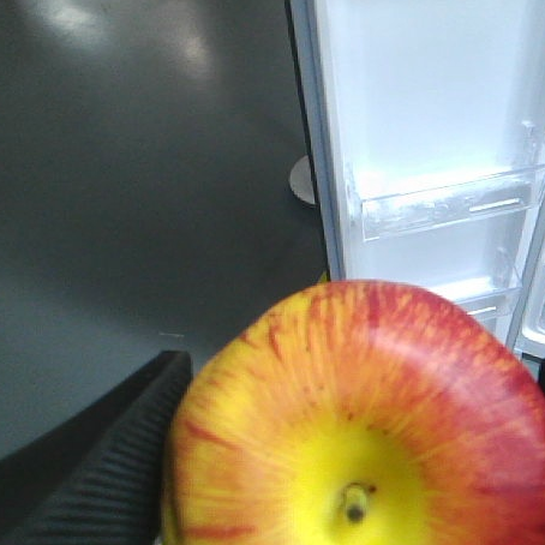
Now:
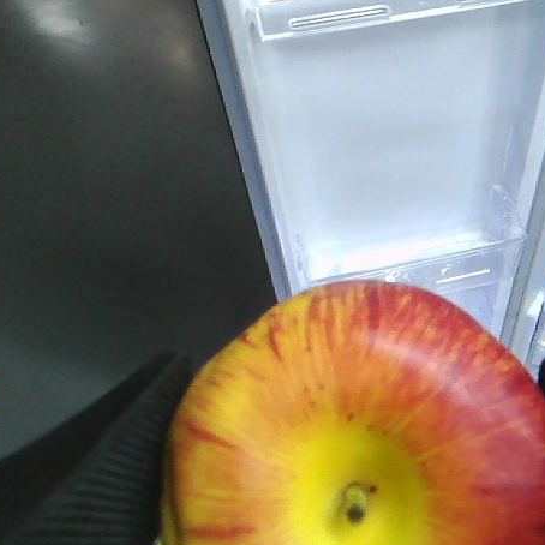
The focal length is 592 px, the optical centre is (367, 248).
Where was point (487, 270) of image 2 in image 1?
[516, 200]
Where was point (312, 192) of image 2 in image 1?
[364, 122]
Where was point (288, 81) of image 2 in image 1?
[352, 12]
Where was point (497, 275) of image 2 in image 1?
[525, 203]
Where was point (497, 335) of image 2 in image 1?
[520, 274]
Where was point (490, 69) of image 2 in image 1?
[525, 6]
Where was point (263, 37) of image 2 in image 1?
out of view
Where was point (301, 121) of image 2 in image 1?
[360, 52]
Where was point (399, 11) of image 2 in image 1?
out of view
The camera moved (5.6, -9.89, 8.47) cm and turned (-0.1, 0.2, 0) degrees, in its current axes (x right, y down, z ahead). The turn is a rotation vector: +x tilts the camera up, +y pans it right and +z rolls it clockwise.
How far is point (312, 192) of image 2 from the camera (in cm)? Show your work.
Match in image 1: (364, 122)
Lens distortion: small
Without the rotation = (364, 122) rotated by (0.1, -0.2, 0) degrees = (362, 121)
Shift in y = 121 - 192 = -71 px
Pixels from centre = 121 - 248 = -127 px
Depth = (focal length * move down - pixels from centre * move ahead) / shift = (592 * (-9.89) - (-127) * 8.47) / (-71) = (-5854.88 - (-1075.69)) / (-71) = -4779.19 / (-71) = 67.3 cm
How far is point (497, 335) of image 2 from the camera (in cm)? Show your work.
Match in image 1: (520, 274)
Lens distortion: small
Without the rotation = (520, 274) rotated by (0.1, -0.2, 0) degrees = (518, 273)
Shift in y = 273 - 335 = -62 px
Pixels from centre = 273 - 248 = 25 px
Depth = (focal length * move down - pixels from centre * move ahead) / shift = (592 * (-9.89) - 25 * 8.47) / (-62) = (-5854.88 - 211.75) / (-62) = -6066.63 / (-62) = 97.8 cm
